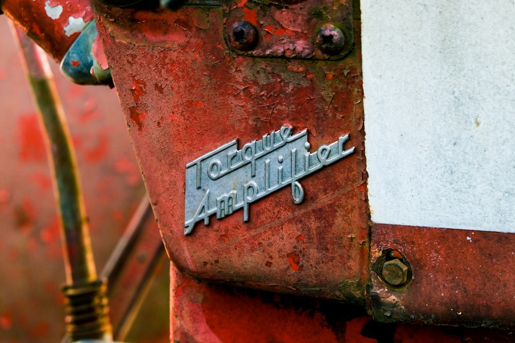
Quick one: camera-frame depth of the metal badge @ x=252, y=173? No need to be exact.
55 cm.

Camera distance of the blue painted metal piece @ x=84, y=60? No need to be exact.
62 cm.

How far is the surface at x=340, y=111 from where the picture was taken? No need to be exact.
53 cm.

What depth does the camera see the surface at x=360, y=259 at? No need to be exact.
53 cm.

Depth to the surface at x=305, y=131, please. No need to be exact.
54 cm.

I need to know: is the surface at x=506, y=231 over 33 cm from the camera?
Yes.

